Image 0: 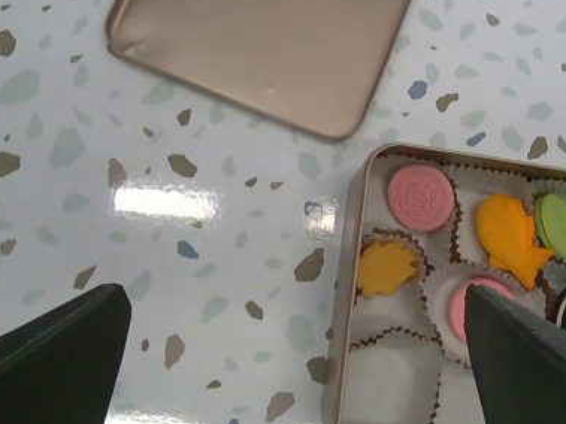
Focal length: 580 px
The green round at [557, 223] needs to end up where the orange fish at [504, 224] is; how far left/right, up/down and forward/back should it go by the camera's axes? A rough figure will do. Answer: 35 mm to the left / 1 mm down / 1 mm back.
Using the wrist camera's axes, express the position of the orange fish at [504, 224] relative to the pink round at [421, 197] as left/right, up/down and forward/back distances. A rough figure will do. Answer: 54 mm to the right / 17 mm down / 4 mm forward.
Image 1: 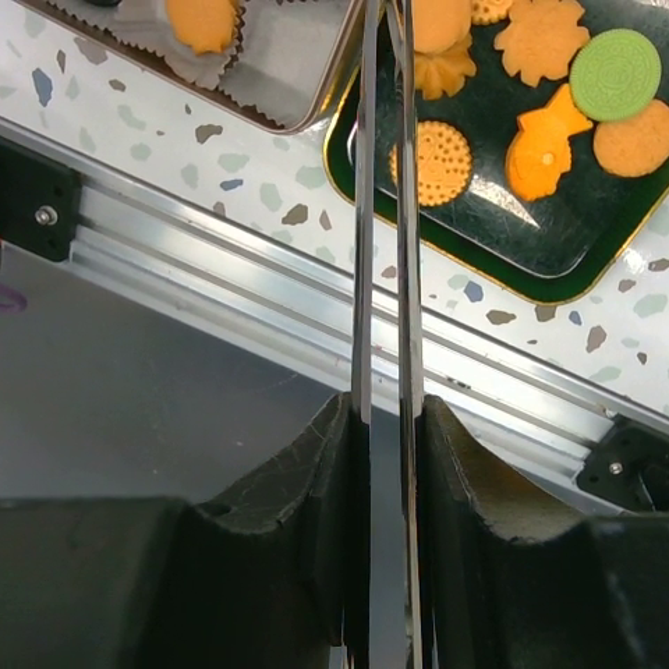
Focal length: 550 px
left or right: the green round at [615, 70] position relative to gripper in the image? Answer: Right.
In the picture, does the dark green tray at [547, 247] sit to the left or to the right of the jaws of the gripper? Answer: Right.
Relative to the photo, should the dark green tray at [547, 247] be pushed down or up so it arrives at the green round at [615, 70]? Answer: Up.
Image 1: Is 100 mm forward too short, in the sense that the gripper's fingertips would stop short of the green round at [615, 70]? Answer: Yep.
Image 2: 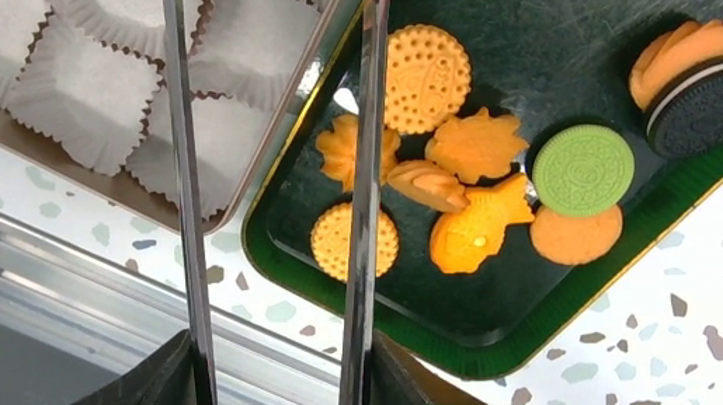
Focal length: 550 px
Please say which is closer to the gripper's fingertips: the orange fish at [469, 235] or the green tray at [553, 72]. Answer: The orange fish.
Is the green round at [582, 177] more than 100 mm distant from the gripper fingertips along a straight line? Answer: Yep.
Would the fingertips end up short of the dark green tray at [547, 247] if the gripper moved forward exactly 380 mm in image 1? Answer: Nope.
